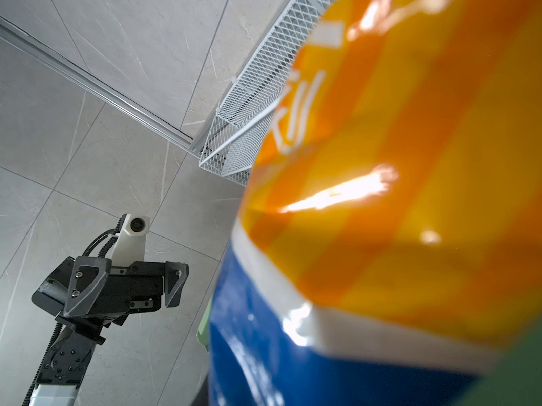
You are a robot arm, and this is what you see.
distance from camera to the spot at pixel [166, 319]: 0.710 m.
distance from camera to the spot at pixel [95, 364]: 0.626 m.
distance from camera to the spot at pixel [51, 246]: 0.573 m.
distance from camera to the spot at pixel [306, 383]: 0.065 m.
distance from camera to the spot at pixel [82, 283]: 0.268 m.
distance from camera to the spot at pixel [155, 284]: 0.351 m.
